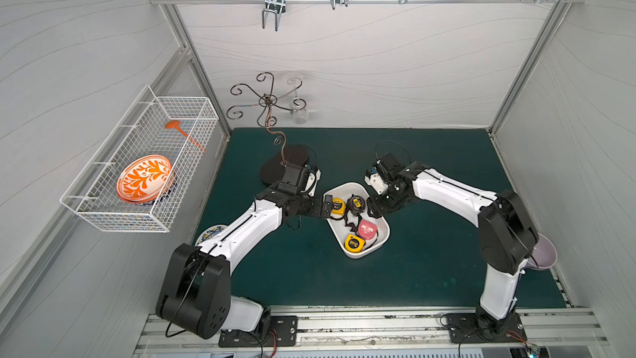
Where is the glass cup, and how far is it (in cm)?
(299, 114), 102.7 cm
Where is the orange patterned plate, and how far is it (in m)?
(142, 180), 0.645 m
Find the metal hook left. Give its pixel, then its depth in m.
(275, 3), 0.796 m
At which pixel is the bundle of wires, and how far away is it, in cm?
(261, 357), 66.8 cm
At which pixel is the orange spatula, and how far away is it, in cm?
(175, 125), 79.5 cm
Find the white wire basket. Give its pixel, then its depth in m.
(141, 176), 0.646 m
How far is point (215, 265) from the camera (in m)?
0.430
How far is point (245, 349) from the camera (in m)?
0.716
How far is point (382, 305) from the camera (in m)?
0.798
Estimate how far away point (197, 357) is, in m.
0.709
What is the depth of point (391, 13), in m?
0.889
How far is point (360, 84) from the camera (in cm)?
110.2
